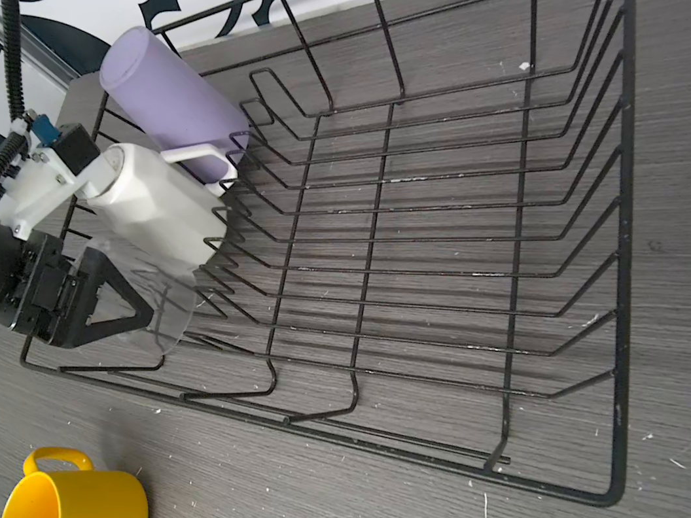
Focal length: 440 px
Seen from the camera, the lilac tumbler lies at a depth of 387 millimetres.
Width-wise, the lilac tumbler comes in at 67 millimetres.
